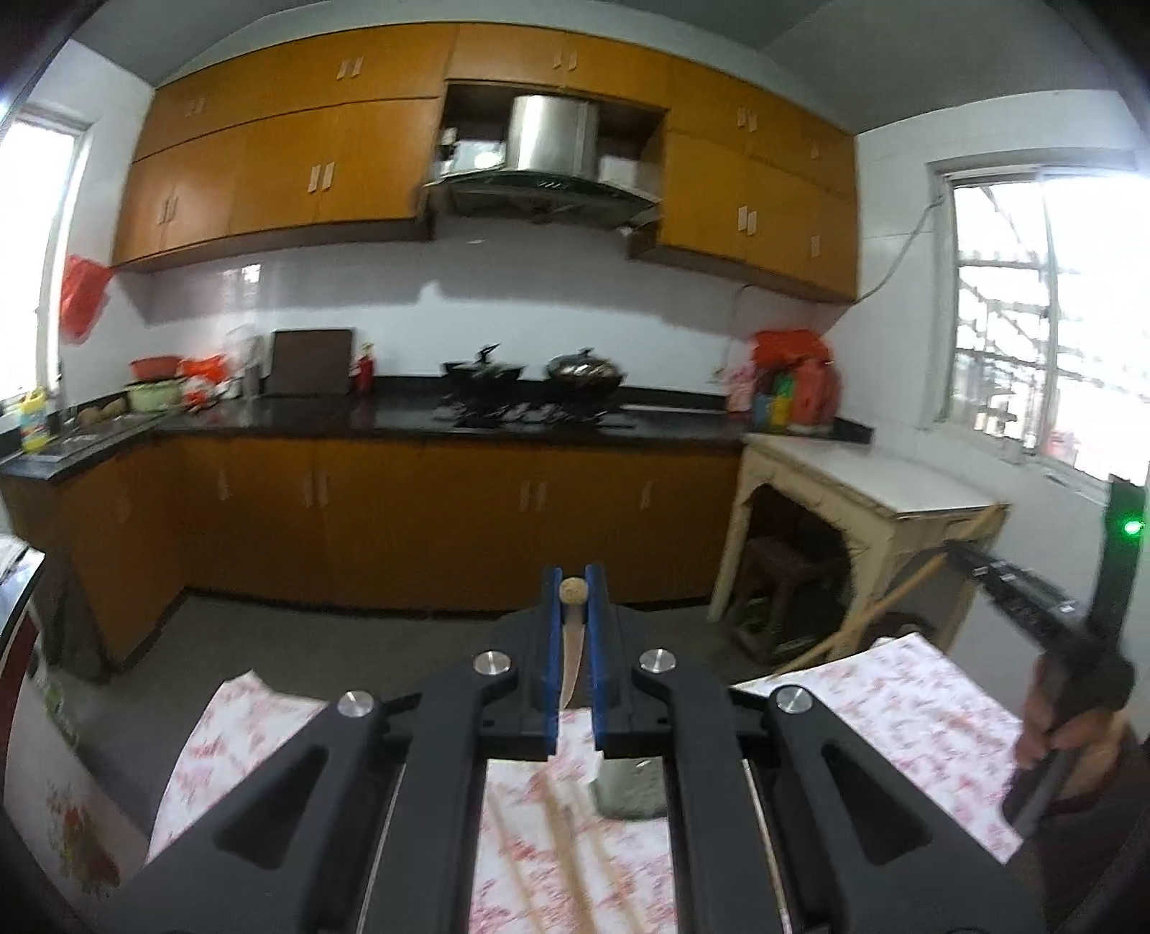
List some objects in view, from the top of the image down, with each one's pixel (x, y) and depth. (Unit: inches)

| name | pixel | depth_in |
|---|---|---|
| silver range hood | [548, 172] | 49.9 |
| red plastic bag | [779, 348] | 77.4 |
| dark cutting board | [318, 362] | 65.7 |
| red bottle | [365, 369] | 67.6 |
| red plastic bag | [214, 369] | 59.4 |
| black wok | [481, 377] | 59.1 |
| yellow bottle | [780, 410] | 78.7 |
| white table | [888, 509] | 34.4 |
| wooden stool | [767, 562] | 55.0 |

